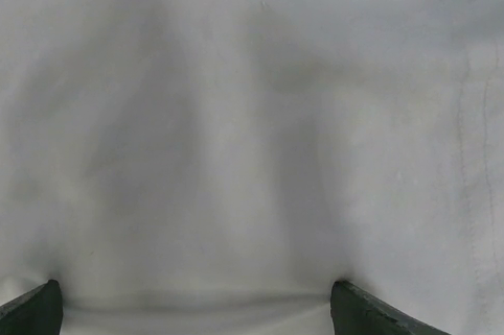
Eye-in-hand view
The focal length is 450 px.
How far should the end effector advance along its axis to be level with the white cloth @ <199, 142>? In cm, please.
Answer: 2.4
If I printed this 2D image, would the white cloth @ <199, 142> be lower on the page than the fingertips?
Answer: No.
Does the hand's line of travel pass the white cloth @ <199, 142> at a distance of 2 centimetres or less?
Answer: No.
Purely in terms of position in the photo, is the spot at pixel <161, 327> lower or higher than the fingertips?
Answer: Lower.
